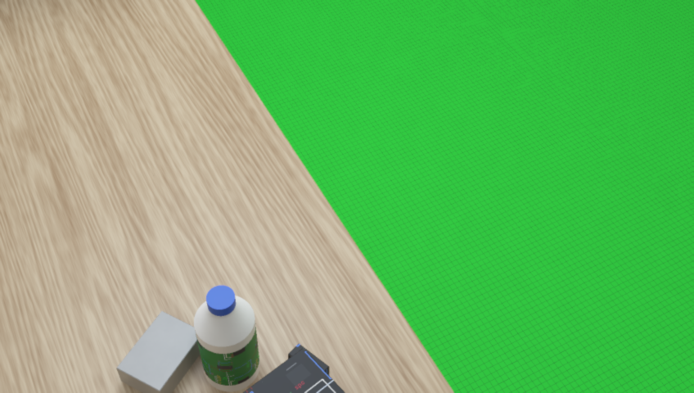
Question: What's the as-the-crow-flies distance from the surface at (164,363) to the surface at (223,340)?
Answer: 10.8 cm

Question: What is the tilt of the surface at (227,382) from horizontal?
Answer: 90°

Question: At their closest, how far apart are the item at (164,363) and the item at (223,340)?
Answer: 0.9 cm

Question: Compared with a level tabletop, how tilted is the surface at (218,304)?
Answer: 1°

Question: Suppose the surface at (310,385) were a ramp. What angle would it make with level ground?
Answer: 0°

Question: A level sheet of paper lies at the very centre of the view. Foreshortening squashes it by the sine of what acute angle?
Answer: 50°

